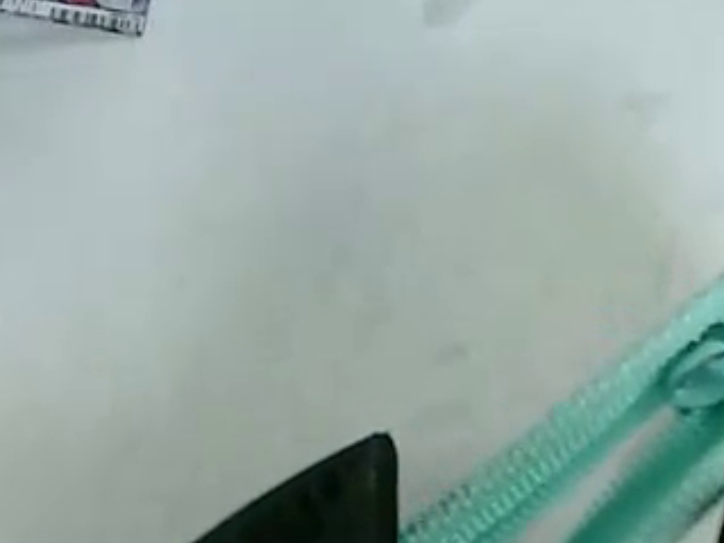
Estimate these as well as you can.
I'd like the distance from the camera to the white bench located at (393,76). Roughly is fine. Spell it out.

forty-one centimetres

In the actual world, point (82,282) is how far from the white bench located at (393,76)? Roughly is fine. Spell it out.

fifteen centimetres

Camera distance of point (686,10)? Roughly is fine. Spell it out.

thirty-seven centimetres

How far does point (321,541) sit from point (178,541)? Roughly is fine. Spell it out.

twenty-seven centimetres

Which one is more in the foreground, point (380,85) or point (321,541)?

point (321,541)

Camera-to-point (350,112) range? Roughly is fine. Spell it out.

forty-one centimetres

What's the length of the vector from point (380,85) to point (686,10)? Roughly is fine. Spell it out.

twelve centimetres

